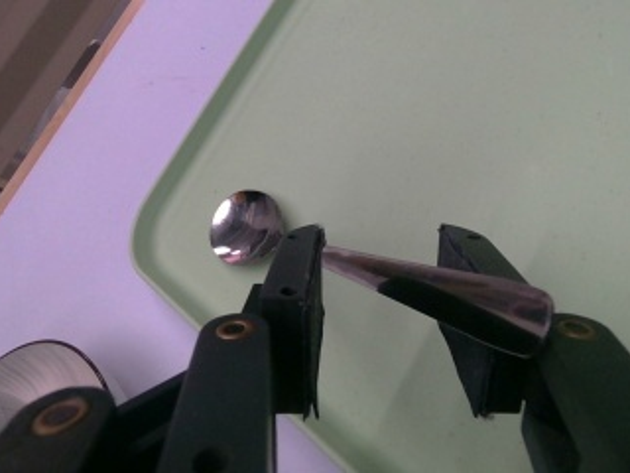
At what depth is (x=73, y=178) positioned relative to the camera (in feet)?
1.077

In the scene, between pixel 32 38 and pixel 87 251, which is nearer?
pixel 87 251

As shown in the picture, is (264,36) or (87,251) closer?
(264,36)

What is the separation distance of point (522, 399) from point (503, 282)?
0.85 inches

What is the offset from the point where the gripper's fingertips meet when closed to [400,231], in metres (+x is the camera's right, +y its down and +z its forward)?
(0.017, -0.009, 0.049)

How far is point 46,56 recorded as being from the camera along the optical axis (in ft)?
3.971

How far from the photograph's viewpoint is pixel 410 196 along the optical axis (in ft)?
0.544

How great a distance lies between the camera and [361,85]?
0.202 meters

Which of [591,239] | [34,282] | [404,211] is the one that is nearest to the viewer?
[591,239]

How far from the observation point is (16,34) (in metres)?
1.149

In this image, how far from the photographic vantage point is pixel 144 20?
14.57 inches

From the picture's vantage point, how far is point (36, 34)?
117.7 cm

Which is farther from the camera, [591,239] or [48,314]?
[48,314]

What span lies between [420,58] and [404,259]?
95mm

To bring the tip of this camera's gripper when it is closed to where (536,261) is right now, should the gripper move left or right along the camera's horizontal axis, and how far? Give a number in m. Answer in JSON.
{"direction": "right", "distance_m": 0.055}

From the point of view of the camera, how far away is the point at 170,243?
234mm

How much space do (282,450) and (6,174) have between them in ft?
4.632

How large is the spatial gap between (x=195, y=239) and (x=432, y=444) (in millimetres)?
150

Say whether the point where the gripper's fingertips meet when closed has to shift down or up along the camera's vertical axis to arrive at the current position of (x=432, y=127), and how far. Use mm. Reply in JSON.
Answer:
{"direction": "up", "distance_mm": 52}

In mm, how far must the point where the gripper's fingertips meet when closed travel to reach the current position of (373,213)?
62

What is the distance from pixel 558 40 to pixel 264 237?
0.460 ft

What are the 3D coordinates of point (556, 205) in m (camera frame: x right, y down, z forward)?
(0.079, -0.010, 0.135)

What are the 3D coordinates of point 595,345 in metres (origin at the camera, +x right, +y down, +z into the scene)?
(0.044, 0.017, 0.064)

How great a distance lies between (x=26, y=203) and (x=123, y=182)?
126mm

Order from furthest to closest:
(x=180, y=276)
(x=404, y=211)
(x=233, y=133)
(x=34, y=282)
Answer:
1. (x=34, y=282)
2. (x=233, y=133)
3. (x=180, y=276)
4. (x=404, y=211)

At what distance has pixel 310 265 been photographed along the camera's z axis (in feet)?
0.298

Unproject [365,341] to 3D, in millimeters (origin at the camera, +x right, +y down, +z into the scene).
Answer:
(18, 38, 154)
